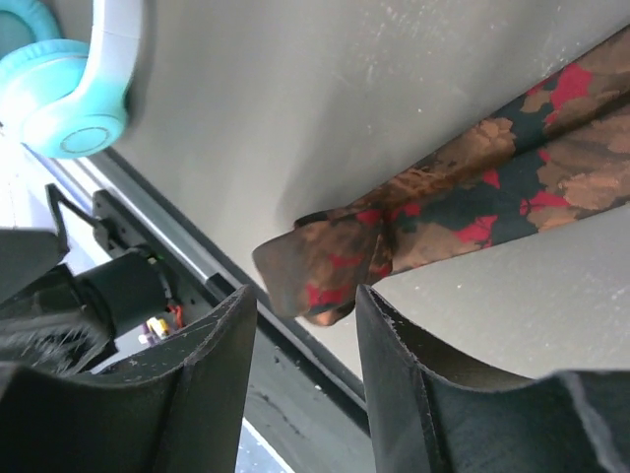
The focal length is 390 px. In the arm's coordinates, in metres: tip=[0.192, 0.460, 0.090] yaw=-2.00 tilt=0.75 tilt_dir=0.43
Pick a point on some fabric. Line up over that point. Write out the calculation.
Fabric: at (543, 165)
Going straight down, the gripper lands at: (325, 277)
Error right in the image ≈ 0.065 m
Error up in the image ≈ 0.047 m
Image right, in the arm's axes = (cos(yaw), sin(yaw)) = (cos(-2.00), sin(-2.00)) = (-0.416, -0.909)
Image up, in the arm's axes = (-sin(yaw), cos(yaw)) = (0.909, -0.416)
Move = error right · image right + error up · image up = 0.065 · (-0.416, -0.909) + 0.047 · (0.909, -0.416) = (0.016, -0.079) m
Goal = tip + move = (0.192, 0.460) + (0.016, -0.079) = (0.208, 0.381) m
Distance to move = √(0.016² + (-0.079)²) = 0.081 m
Already lined up (within 0.02 m)? 0.081 ≥ 0.02, so no
